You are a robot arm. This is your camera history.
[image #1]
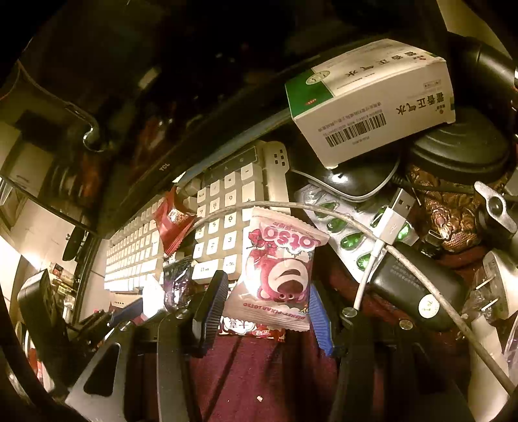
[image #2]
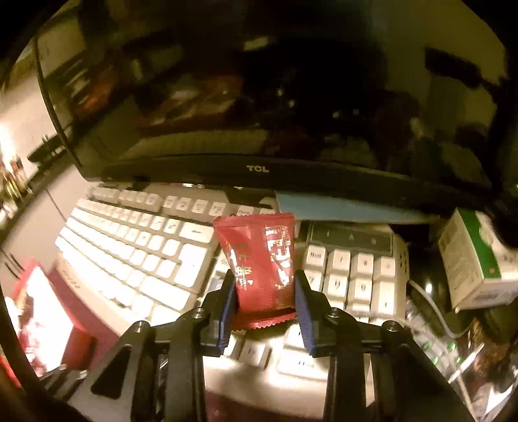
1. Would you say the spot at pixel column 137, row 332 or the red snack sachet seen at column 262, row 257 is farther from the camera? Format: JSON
{"value": "red snack sachet seen at column 262, row 257"}
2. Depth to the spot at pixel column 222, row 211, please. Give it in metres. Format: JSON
{"value_m": 0.168}
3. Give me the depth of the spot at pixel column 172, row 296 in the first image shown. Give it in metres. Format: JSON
{"value_m": 0.160}
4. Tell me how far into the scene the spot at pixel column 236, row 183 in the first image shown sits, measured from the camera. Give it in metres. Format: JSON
{"value_m": 0.167}
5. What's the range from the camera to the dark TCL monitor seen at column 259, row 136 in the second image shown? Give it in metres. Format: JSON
{"value_m": 0.137}
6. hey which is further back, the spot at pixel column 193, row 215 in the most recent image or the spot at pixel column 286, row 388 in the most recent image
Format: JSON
{"value": "spot at pixel column 193, row 215 in the most recent image"}
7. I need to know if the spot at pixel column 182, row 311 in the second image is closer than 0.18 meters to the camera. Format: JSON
{"value": true}
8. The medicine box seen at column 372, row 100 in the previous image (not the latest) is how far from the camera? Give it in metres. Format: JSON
{"value_m": 0.075}
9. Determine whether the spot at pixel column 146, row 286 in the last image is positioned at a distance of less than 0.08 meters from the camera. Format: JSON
{"value": false}
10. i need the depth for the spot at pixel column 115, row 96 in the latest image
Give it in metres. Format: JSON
{"value_m": 0.120}
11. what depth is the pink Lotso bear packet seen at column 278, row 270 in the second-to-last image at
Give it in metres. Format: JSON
{"value_m": 0.106}
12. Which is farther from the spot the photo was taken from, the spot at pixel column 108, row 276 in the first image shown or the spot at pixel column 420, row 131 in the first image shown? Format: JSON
{"value": "spot at pixel column 108, row 276 in the first image shown"}
